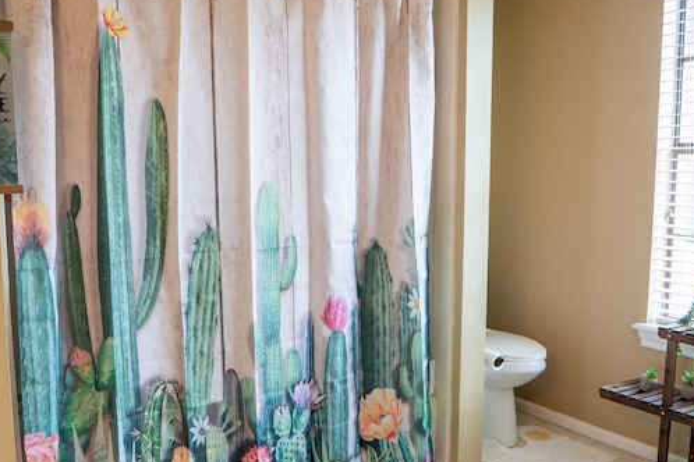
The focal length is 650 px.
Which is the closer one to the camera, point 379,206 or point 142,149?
point 142,149

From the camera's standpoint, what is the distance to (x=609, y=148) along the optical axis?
292 centimetres

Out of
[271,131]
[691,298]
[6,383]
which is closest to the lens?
[6,383]

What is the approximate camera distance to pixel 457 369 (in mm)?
2533

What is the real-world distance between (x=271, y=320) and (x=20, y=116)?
0.96 meters

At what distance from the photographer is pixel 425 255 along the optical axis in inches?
96.8

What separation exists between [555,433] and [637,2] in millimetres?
2038

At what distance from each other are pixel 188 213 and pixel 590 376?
2108 millimetres

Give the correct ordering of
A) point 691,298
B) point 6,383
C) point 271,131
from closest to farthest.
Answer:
point 6,383, point 271,131, point 691,298

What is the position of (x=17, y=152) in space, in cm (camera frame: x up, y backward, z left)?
(20, -170, 84)

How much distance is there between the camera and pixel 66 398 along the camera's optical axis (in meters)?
1.85

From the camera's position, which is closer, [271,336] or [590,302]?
[271,336]

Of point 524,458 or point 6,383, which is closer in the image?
point 6,383

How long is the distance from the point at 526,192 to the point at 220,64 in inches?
73.7

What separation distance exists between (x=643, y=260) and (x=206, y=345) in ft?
6.29

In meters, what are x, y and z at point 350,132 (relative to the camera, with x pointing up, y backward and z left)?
(0.34, -2.25, -0.01)

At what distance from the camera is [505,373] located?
288 cm

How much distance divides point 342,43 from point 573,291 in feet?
5.66

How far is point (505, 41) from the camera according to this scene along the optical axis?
132 inches

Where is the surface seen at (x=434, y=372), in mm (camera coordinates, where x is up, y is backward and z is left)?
(-560, -2575, -347)

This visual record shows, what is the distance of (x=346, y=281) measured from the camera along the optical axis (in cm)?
231

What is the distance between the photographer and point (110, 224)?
1.86 meters

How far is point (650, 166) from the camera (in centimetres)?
276
